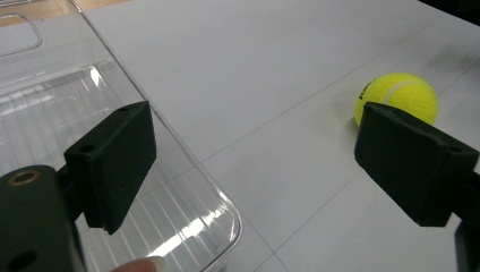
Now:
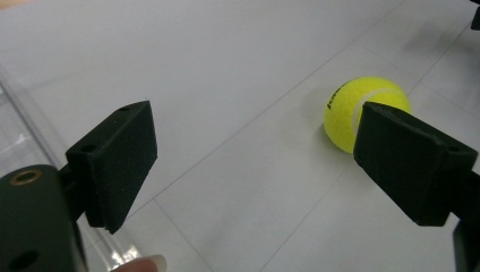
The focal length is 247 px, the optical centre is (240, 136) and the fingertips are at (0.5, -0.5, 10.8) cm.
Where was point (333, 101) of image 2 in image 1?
[365, 92]
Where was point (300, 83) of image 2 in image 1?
[331, 84]
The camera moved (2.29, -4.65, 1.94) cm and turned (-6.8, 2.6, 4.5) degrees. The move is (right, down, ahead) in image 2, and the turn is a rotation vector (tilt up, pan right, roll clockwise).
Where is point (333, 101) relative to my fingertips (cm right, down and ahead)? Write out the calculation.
Match in image 1: (365, 92)
Lens distortion: small
With the camera's turn undone = (365, 92) rotated by (6.8, -2.6, -4.5) degrees = (350, 53)
Shift in y = 53 − 101 = -48 px
Pixels from centre = 53 − 136 = -83 px
Depth = (focal length × move down − pixels from centre × move ahead) ÷ shift = (247 × (-4.65) − (-83) × 1.94) ÷ (-48) = (-1148.55 − (-161.02)) ÷ (-48) = -987.53 ÷ (-48) = 20.6 cm
Right of the camera = (x − centre x) × depth ÷ focal length = (333 − 240) × 20.6 ÷ 247 = 7.8 cm
Down from the camera = (y − centre y) × depth ÷ focal length = (101 − 136) × 20.6 ÷ 247 = -2.9 cm
From the fingertips = (right, down, depth) − fingertips = (7.8, -2.9, 20.6) − (0.5, -0.5, 10.8) = (7.3, -2.4, 9.8) cm
Between the fingers? no
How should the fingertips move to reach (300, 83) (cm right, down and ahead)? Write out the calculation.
Match in image 1: (331, 84)
Lens distortion: small
With the camera's turn undone = (331, 84) rotated by (6.8, -2.6, -4.5) degrees = (316, 47)
Shift in y = 47 − 83 = -36 px
Pixels from centre = 47 − 136 = -89 px
Depth = (focal length × move down − pixels from centre × move ahead) ÷ shift = (247 × (-4.65) − (-89) × 1.94) ÷ (-36) = (-1148.55 − (-172.66)) ÷ (-36) = -975.89 ÷ (-36) = 27.1 cm
Right of the camera = (x − centre x) × depth ÷ focal length = (300 − 240) × 27.1 ÷ 247 = 6.6 cm
Down from the camera = (y − centre y) × depth ÷ focal length = (83 − 136) × 27.1 ÷ 247 = -5.8 cm
From the fingertips = (right, down, depth) − fingertips = (6.6, -5.8, 27.1) − (0.5, -0.5, 10.8) = (6.1, -5.3, 16.3) cm
Between the fingers? no
